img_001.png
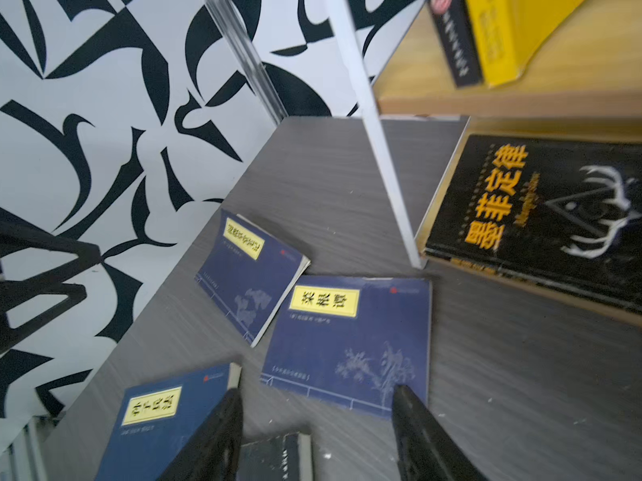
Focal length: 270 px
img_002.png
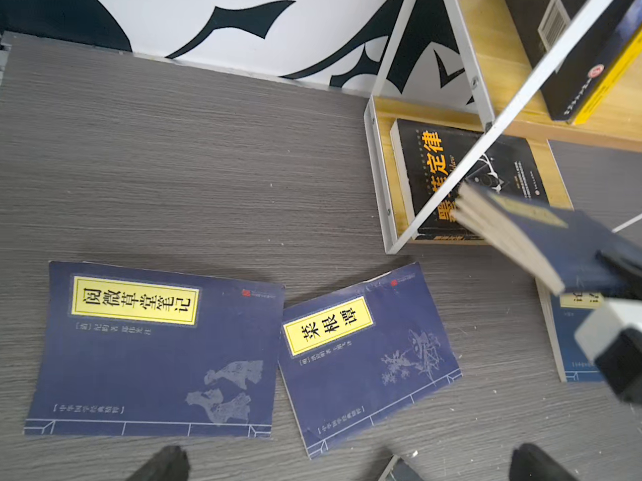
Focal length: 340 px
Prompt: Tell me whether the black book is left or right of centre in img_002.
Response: right

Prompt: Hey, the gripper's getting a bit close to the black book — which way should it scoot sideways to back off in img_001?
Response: left

